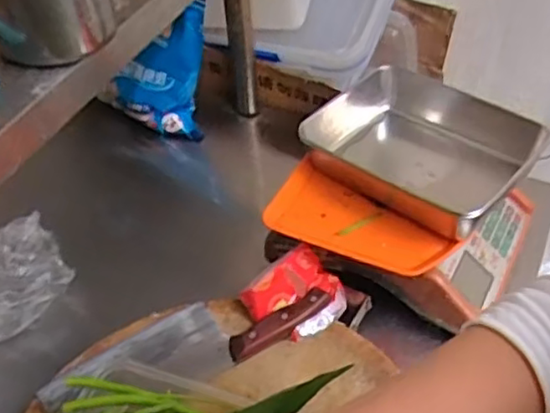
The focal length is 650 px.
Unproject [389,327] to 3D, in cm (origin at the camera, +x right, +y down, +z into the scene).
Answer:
(14.4, 15.0, 78.4)

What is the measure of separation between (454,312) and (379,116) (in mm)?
288

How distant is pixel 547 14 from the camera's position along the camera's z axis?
3.731 feet

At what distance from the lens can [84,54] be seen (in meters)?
0.687

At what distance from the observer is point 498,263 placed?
0.791 m

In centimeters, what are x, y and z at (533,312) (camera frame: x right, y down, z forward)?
(13.2, 5.4, 31.5)

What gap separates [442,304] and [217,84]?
592 mm

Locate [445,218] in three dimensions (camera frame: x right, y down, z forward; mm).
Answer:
(182, 13, 673)

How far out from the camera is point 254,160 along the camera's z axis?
3.568 feet

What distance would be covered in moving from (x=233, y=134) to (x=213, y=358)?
464 millimetres

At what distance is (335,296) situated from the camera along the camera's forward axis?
730 millimetres

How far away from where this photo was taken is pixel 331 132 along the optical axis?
0.851 meters

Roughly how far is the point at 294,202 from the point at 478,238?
234 millimetres

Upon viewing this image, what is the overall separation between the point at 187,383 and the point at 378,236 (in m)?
0.266

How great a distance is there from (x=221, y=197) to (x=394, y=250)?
51.0 cm

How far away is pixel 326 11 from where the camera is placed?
111.3 cm

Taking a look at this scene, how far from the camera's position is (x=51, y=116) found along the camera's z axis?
2.178 feet

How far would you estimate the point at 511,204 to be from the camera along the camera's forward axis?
0.833 meters
